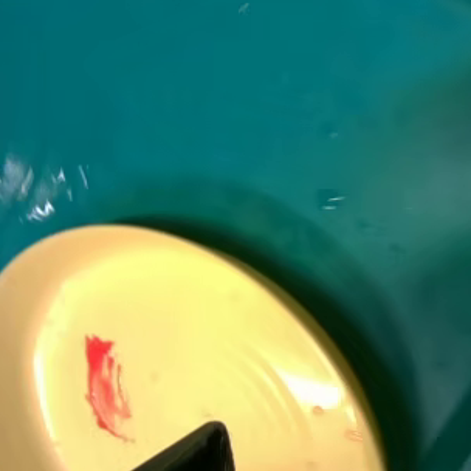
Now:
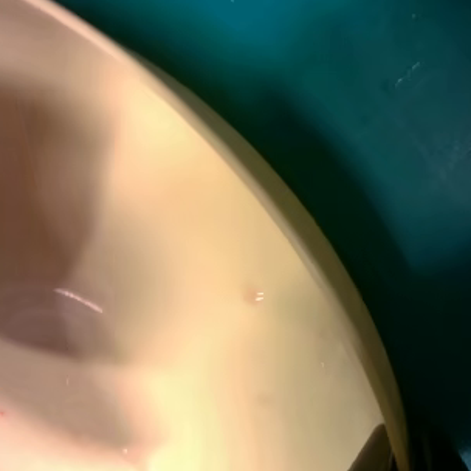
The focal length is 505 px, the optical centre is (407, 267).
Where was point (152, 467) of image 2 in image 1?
[73, 293]
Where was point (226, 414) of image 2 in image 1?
[127, 276]
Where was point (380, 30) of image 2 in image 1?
[261, 126]
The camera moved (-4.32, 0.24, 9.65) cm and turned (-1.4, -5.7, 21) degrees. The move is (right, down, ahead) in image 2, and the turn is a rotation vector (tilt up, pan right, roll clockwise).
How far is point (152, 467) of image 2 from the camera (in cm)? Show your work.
Same point in image 1: (73, 293)
Lens distortion: small
Without the rotation = (73, 293) rotated by (1.4, 5.7, -21) degrees = (168, 382)
Shift in y = 382 - 467 = -85 px
Pixels from centre = 382 - 267 = 115 px
Depth = (focal length · move down - pixels from centre · move ahead) / shift = (505 · 0.24 - 115 · 9.65) / (-85) = (121.2 - 1109.75) / (-85) = -988.55 / (-85) = 11.6 cm
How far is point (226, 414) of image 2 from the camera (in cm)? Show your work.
Same point in image 1: (127, 276)
Lens distortion: small
Without the rotation = (127, 276) rotated by (1.4, 5.7, -21) degrees = (207, 350)
Shift in y = 350 - 414 = -64 px
Pixels from centre = 350 - 267 = 83 px
Depth = (focal length · move down - pixels from centre · move ahead) / shift = (505 · 0.24 - 83 · 9.65) / (-64) = (121.2 - 800.95) / (-64) = -679.75 / (-64) = 10.6 cm
